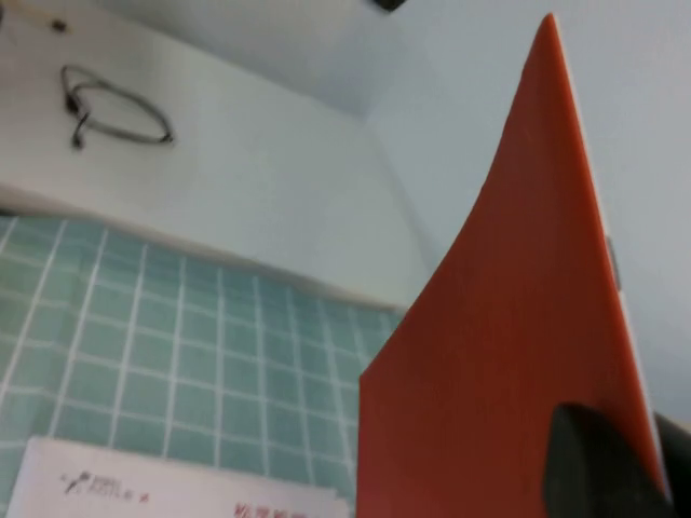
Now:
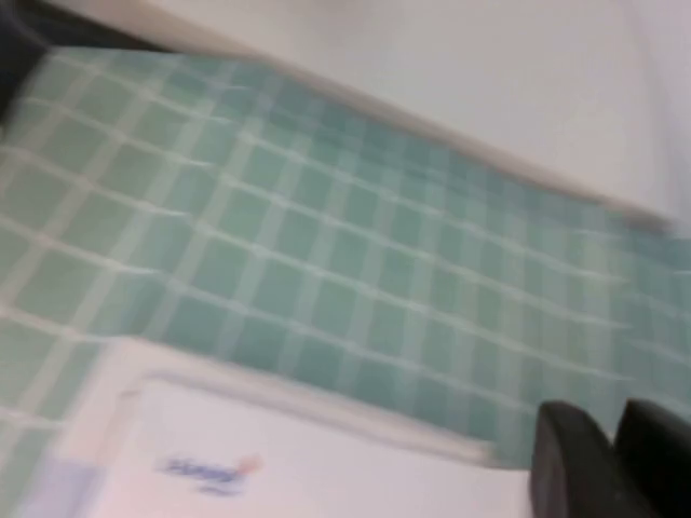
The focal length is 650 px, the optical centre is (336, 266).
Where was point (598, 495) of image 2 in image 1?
on the gripper
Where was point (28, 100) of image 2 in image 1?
out of view
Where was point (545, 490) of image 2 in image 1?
on the gripper
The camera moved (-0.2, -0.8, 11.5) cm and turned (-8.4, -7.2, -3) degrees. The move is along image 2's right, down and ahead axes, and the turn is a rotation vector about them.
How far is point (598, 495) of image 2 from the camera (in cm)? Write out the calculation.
In image 1: it moves with the camera, so can't triangulate
Estimated depth ≈ 8.1 cm
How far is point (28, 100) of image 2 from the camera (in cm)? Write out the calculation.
In image 1: out of view, so can't triangulate
Estimated depth ≈ 40.9 cm
